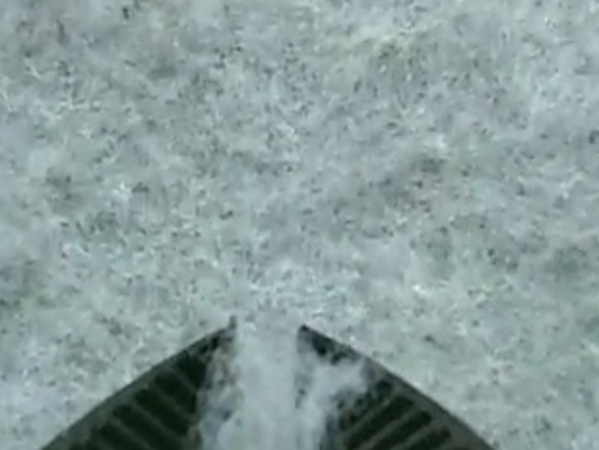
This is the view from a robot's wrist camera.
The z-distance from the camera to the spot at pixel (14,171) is 14 cm.
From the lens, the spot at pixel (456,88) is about 14 cm away.
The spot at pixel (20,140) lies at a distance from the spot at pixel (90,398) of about 4 cm.
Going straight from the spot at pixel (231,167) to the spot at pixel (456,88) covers 4 cm.
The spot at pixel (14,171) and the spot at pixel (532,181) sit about 8 cm from each other.
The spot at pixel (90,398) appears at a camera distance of 14 cm.
